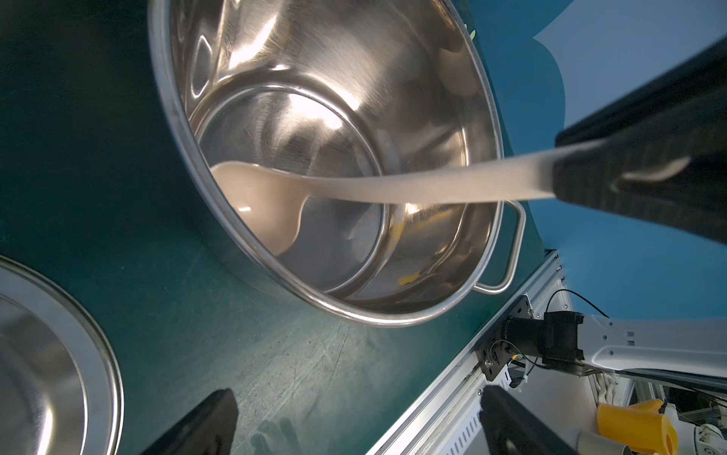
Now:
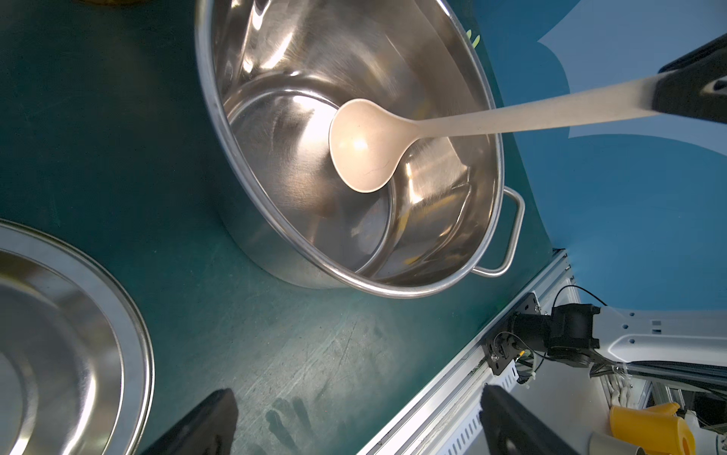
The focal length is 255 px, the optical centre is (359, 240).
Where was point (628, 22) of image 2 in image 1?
[625, 22]
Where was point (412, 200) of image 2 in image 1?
[408, 210]
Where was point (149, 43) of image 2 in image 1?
[112, 30]
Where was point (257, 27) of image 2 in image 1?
[233, 12]
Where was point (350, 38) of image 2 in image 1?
[340, 31]
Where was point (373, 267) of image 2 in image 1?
[364, 278]
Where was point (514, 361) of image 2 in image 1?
[506, 365]
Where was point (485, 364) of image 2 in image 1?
[479, 370]
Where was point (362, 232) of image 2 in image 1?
[355, 238]
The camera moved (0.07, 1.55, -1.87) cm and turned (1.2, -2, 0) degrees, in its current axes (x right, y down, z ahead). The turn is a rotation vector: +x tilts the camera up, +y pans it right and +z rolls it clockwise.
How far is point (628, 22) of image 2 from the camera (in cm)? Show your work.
In image 1: (625, 22)
Lens distortion: small, but non-square pixels can throw off triangulation
Estimated depth ≈ 45.1 cm
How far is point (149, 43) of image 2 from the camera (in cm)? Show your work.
In image 1: (112, 30)
Lens distortion: small, but non-square pixels can throw off triangulation
Estimated depth ≈ 25.1 cm
